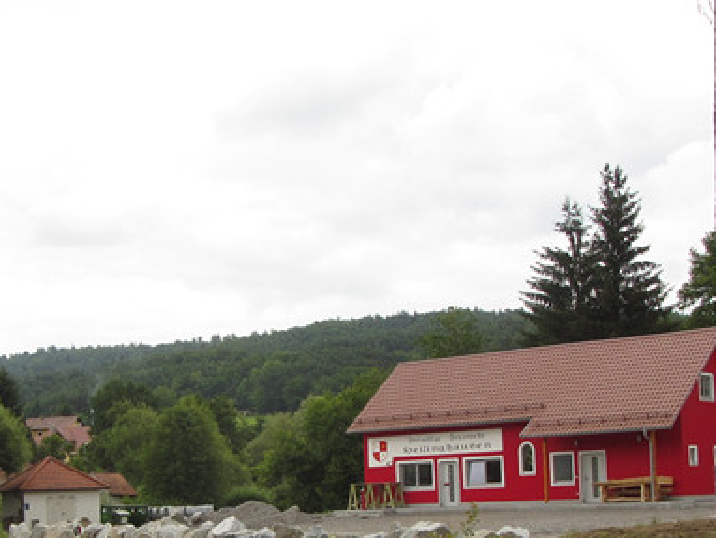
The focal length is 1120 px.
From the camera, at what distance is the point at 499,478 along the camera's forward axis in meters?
44.5

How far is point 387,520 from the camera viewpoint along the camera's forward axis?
3967 centimetres

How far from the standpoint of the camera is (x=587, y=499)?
4173 centimetres

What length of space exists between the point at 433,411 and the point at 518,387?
3731mm

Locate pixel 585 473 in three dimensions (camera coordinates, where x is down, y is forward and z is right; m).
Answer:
(7.64, 42.19, 8.51)

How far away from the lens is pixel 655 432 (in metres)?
40.5

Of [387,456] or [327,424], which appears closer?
[387,456]

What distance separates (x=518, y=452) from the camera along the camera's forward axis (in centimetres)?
4404

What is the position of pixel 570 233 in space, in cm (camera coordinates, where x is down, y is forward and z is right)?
(-234, 7392, 1397)

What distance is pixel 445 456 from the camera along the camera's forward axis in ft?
152

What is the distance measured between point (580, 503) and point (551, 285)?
105 feet

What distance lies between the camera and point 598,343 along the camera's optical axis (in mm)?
46849

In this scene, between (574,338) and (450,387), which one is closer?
(450,387)

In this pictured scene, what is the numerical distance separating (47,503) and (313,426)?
629 inches

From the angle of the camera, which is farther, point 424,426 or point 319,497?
point 319,497

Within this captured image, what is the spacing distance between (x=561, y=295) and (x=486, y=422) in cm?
2877

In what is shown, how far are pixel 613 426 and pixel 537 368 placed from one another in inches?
265

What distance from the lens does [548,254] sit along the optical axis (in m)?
72.7

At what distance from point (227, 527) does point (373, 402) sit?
23166 mm

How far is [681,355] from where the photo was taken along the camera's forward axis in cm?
4315

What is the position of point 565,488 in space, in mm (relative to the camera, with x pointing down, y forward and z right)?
(8273, 42512, 7802)
